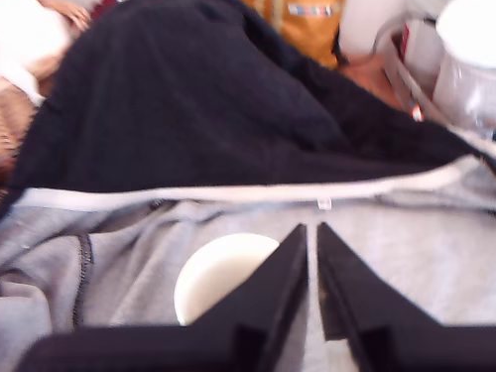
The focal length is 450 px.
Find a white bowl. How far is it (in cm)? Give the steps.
Location: (223, 275)
Edge pixels: (173, 303), (259, 235)
Size in pixels = √((259 − 173)² + (303 − 235)²) = 110 px
Actual size ≈ 7.4 cm
Depth = focal length × actual size / size in pixels = 450 × 7.4 / 110 = 30.3 cm
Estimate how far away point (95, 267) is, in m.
0.350
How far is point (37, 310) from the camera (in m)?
0.303
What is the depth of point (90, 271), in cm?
34.6
